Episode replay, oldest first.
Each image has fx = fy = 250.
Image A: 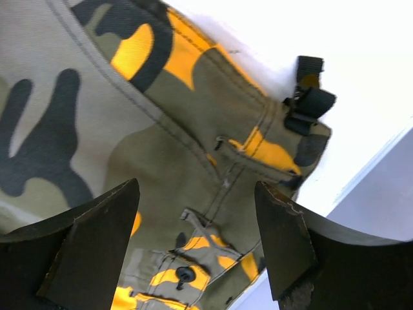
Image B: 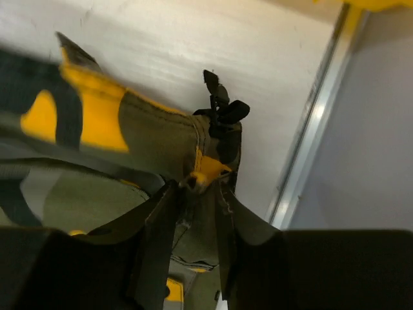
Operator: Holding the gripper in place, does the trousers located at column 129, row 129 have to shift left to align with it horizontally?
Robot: No.
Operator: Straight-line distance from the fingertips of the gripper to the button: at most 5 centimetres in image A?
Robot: No.
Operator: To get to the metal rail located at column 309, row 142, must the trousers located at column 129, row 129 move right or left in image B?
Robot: Right.
